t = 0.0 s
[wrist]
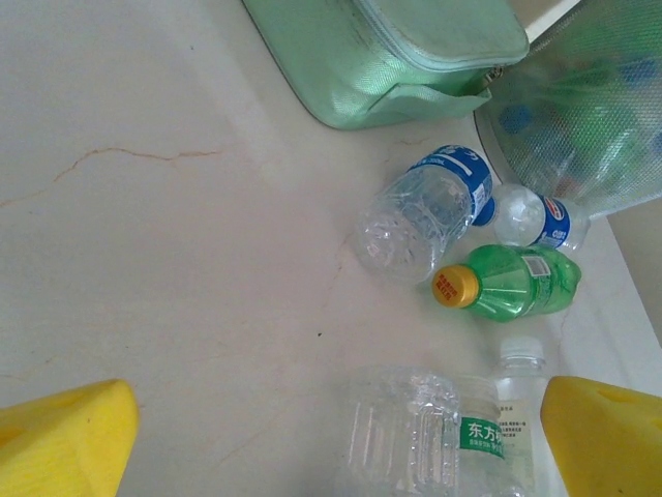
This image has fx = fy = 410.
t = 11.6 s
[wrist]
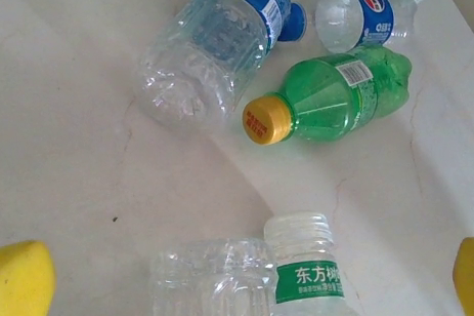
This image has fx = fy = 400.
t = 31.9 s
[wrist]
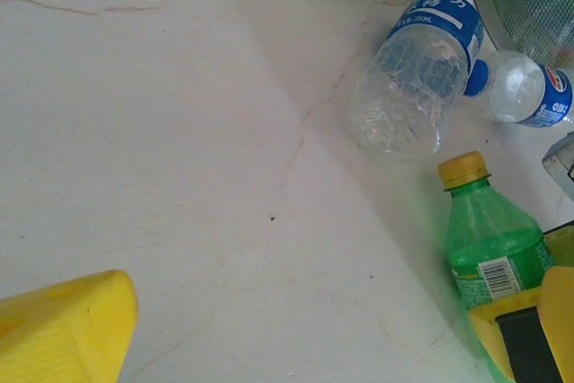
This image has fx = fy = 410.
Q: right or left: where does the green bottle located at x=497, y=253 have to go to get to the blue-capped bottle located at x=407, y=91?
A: left
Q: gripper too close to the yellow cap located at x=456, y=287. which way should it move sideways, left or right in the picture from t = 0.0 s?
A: left
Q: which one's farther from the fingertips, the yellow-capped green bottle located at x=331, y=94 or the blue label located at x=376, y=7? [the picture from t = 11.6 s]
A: blue label
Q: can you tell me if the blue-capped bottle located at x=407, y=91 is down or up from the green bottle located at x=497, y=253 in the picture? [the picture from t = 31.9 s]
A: up
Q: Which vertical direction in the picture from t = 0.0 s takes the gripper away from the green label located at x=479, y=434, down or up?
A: up
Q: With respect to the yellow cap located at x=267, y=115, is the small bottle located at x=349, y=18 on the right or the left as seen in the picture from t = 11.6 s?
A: right
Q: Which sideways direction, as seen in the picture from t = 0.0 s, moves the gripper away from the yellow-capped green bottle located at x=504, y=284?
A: left
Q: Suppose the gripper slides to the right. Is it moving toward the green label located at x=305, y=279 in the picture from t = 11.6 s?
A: Yep
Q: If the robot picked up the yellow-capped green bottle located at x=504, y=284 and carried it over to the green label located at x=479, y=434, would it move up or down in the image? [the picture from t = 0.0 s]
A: down
